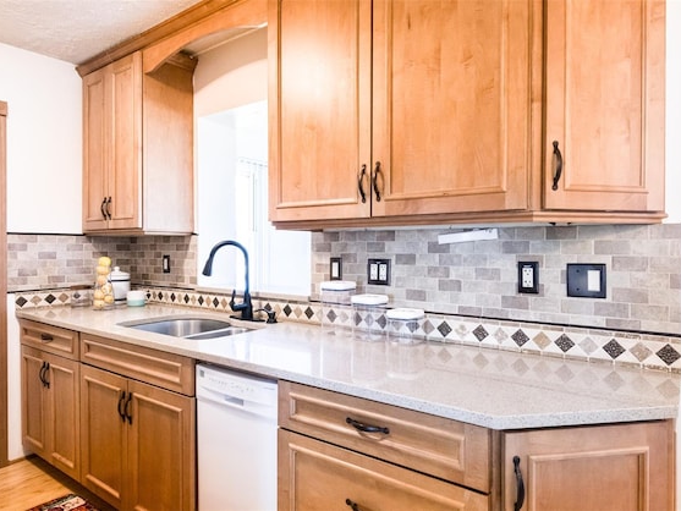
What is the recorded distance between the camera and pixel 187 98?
2729 millimetres

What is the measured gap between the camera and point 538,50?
1.25 meters

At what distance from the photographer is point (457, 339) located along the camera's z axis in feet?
5.64

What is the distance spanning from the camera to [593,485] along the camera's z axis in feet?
3.47

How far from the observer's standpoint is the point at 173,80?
266 cm

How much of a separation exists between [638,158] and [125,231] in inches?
100

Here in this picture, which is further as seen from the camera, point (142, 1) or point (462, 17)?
point (142, 1)

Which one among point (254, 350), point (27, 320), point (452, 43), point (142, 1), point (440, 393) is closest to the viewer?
point (440, 393)

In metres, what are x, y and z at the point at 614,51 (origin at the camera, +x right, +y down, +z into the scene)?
(0.78, -0.58, 1.26)

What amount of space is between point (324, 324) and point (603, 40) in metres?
1.48

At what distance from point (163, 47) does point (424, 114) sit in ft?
5.57

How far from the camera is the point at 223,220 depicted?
2.81 metres

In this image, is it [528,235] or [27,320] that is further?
[27,320]

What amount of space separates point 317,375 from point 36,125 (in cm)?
257

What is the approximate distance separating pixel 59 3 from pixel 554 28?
223 centimetres

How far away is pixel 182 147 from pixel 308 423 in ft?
6.51

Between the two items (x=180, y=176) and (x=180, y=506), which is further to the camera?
(x=180, y=176)

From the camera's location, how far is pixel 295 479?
138cm

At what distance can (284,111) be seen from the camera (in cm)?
184

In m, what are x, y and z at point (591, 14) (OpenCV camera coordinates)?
(0.71, -0.68, 1.25)

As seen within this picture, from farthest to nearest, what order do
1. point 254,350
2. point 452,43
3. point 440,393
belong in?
point 254,350 > point 452,43 > point 440,393

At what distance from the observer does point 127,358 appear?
6.37ft

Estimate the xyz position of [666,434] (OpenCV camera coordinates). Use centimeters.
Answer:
(79, 43, 107)
